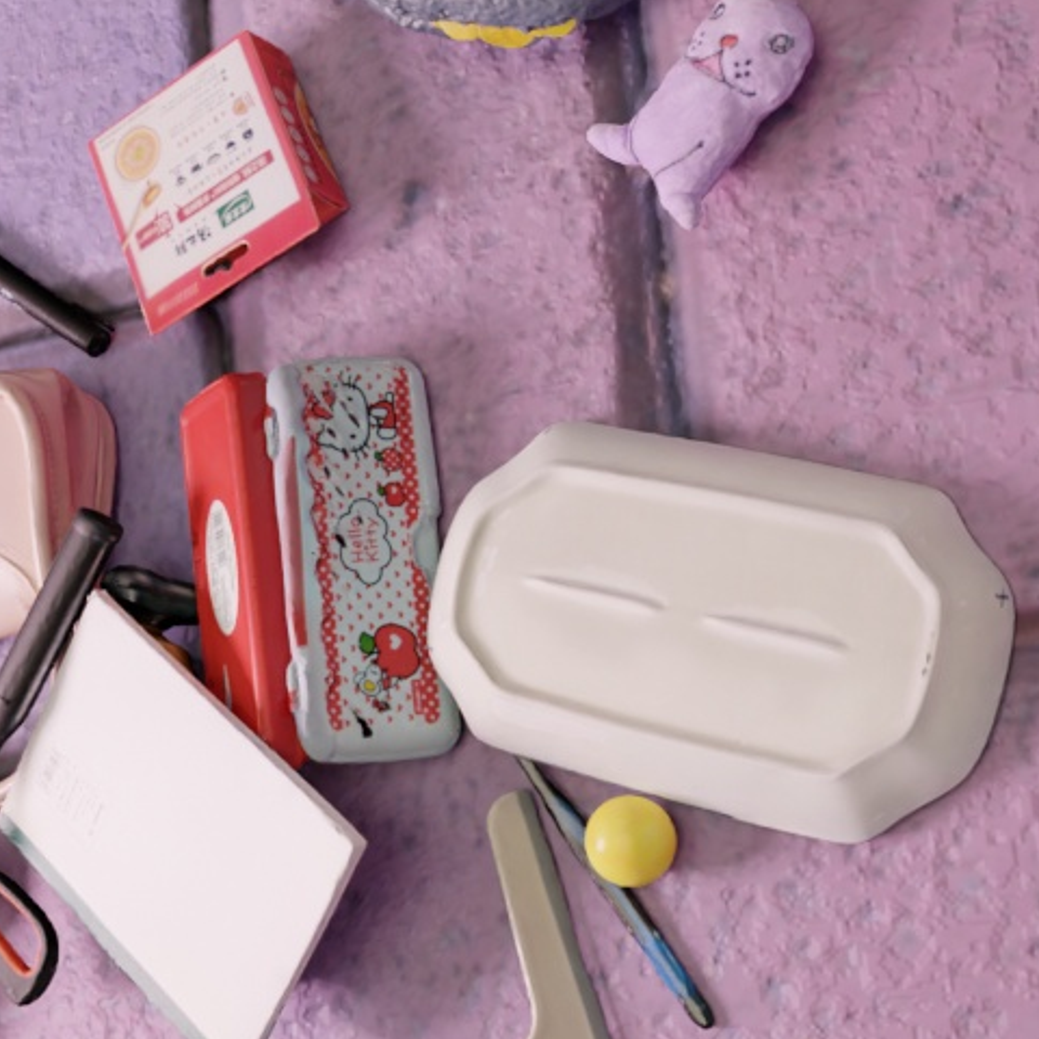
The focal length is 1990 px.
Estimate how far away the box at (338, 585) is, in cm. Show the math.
Edge pixels: (301, 362), (338, 765)
Physical span ≈ 20.1 cm
Span in pixels = √((338 − 301)² + (765 − 362)²) = 405 px
Distance from the camera = focal length × physical span / span in pixels = 1990 × 20.1 / 405 = 98.8 cm
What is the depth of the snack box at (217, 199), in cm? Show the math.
Edge pixels: (121, 248), (316, 122)
Physical span ≈ 12.2 cm
Span in pixels = √((316 − 121)² + (248 − 122)²) = 232 px
Distance from the camera = focal length × physical span / span in pixels = 1990 × 12.2 / 232 = 104.6 cm
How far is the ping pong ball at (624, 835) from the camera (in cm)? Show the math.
Edge pixels: (583, 841), (678, 841)
Physical span ≈ 4.2 cm
Span in pixels = 678 − 583 = 95 px
Distance from the camera = focal length × physical span / span in pixels = 1990 × 4.2 / 95 = 88.0 cm
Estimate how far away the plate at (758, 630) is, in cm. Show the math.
Edge pixels: (436, 567), (1006, 682)
Physical span ≈ 25.6 cm
Span in pixels = √((1006 − 436)² + (682 − 567)²) = 581 px
Distance from the camera = focal length × physical span / span in pixels = 1990 × 25.6 / 581 = 87.7 cm
